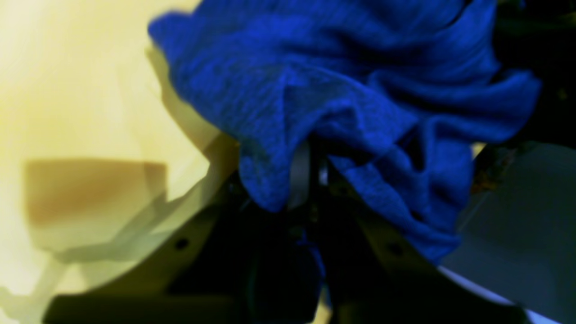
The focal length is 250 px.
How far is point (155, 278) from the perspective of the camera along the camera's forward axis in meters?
0.052
